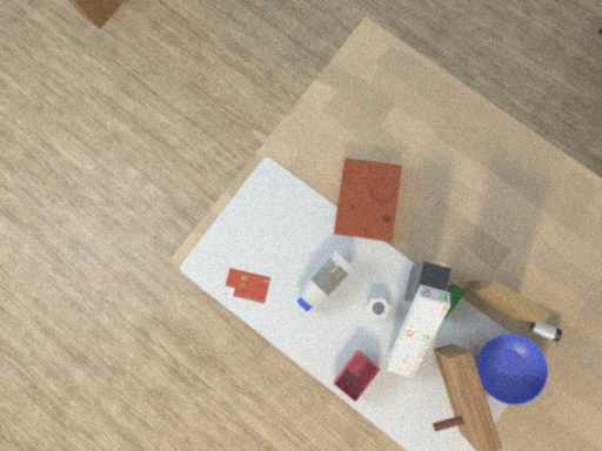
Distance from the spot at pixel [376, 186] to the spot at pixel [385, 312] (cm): 24.7
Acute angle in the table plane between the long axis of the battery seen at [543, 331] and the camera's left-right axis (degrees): 21
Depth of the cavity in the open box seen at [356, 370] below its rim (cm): 3.1
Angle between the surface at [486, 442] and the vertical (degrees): 90
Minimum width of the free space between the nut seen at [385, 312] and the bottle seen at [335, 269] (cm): 6.3
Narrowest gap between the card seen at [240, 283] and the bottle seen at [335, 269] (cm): 6.4
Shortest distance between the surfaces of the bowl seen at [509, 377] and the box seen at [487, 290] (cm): 2.8
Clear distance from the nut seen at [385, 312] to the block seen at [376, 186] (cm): 10.9
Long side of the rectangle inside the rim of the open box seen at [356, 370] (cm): 7.2
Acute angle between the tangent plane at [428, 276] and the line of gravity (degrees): 89
